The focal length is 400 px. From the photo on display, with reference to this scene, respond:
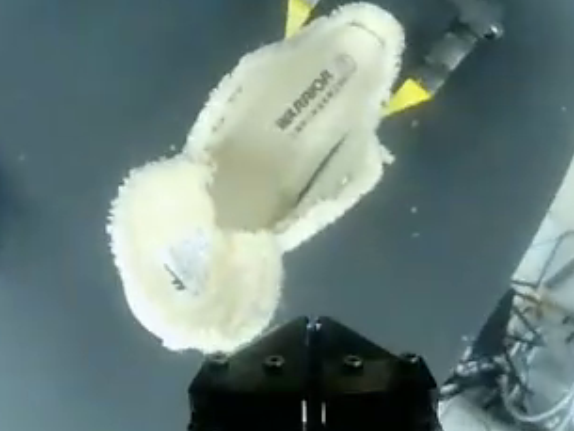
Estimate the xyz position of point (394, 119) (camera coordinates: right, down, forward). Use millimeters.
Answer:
(81, -72, 287)

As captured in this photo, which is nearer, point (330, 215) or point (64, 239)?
point (330, 215)

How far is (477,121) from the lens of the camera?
11.38 inches

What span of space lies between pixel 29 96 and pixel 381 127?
296mm

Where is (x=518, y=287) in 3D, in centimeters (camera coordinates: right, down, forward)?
(62.2, 20.8, 94.1)

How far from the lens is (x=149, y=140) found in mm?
283

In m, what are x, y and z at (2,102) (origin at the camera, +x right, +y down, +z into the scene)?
(-0.256, -0.092, 0.278)

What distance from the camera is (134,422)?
0.290m

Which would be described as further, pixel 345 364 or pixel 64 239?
pixel 64 239

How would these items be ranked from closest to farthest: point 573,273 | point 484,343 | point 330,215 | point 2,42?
1. point 330,215
2. point 2,42
3. point 573,273
4. point 484,343

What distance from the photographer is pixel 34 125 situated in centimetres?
28.0

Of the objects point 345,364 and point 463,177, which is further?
point 463,177

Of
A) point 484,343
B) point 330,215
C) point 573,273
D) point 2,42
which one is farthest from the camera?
point 484,343

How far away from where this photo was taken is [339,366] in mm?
89

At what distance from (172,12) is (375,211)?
225 mm

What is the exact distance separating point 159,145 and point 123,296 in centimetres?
11.9

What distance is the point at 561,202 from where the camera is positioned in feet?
3.425

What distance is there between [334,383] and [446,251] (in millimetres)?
238

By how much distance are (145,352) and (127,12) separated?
27.5cm

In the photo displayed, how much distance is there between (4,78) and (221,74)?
8.20 inches

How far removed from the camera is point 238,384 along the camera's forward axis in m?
0.083

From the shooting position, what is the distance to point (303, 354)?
3.65 inches

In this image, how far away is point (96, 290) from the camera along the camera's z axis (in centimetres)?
28.5
